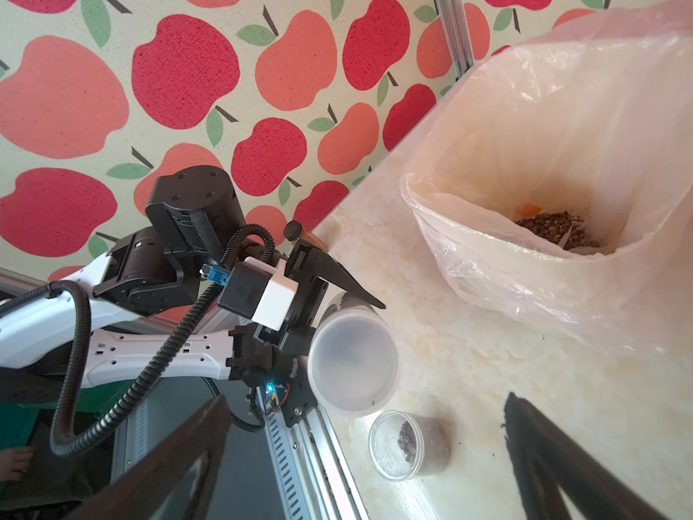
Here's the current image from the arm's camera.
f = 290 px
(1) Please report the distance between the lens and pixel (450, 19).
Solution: roughly 64.8 cm
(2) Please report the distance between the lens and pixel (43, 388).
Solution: roughly 36.5 cm
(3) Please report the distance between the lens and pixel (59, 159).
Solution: roughly 53.1 cm
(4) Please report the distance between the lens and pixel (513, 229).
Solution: roughly 22.1 cm
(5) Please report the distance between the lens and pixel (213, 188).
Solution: roughly 24.9 cm
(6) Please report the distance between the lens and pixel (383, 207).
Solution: roughly 67.2 cm
